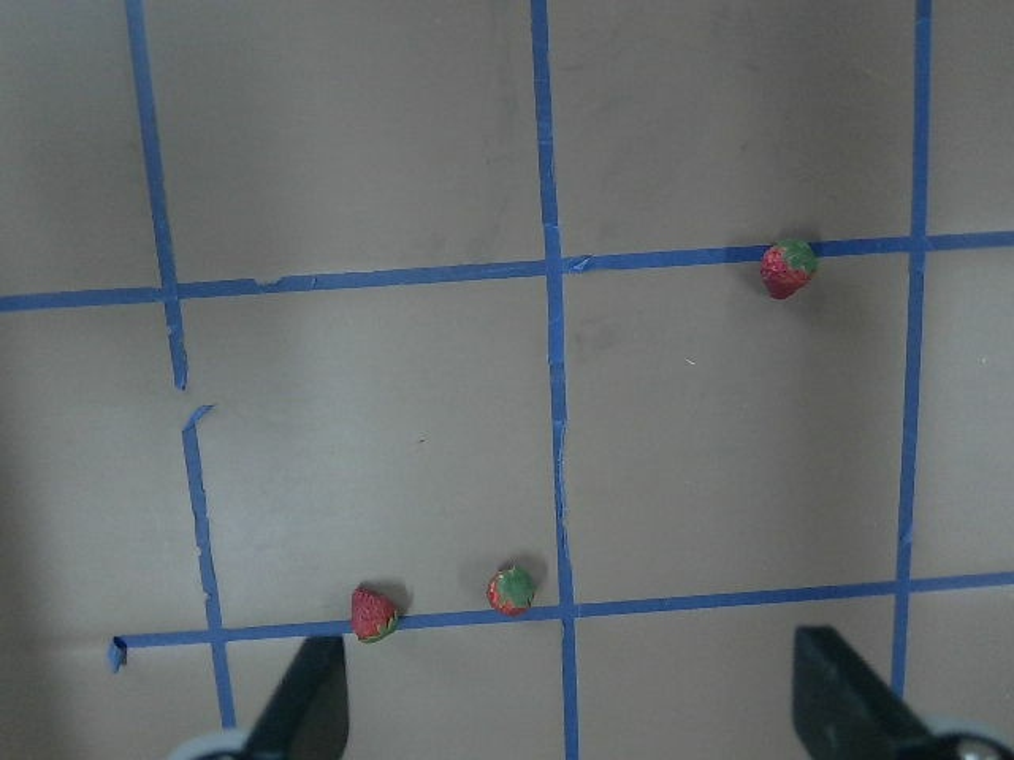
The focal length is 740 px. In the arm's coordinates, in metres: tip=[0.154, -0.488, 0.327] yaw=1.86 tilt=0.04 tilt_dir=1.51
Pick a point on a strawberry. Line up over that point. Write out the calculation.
Strawberry: at (789, 260)
Spot straight below the gripper: (516, 411)
Error right in the image ≈ 0.166 m
Error up in the image ≈ 0.094 m
Image right, in the arm's axes = (cos(yaw), sin(yaw)) = (cos(1.86), sin(1.86)) = (-0.285, 0.958)
Image up, in the arm's axes = (-sin(yaw), cos(yaw)) = (-0.958, -0.285)
Move = error right × image right + error up × image up = 0.166 × (-0.285, 0.958) + 0.094 × (-0.958, -0.285) = (-0.137, 0.132) m
Goal = tip + move = (0.154, -0.488) + (-0.137, 0.132) = (0.017, -0.356) m
Distance to move = √((-0.137)² + 0.132²) = 0.190 m
Lined up already (within 0.02 m)? 0.190 ≥ 0.02, so no
